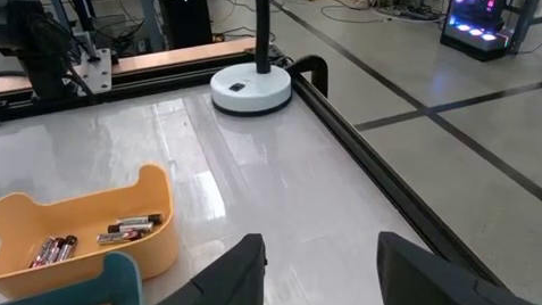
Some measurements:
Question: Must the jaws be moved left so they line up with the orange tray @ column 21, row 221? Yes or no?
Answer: yes

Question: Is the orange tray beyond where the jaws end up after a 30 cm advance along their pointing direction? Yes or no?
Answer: no

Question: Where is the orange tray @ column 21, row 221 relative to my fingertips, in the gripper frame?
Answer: left 25.6 cm, down 8.9 cm, forward 21.0 cm

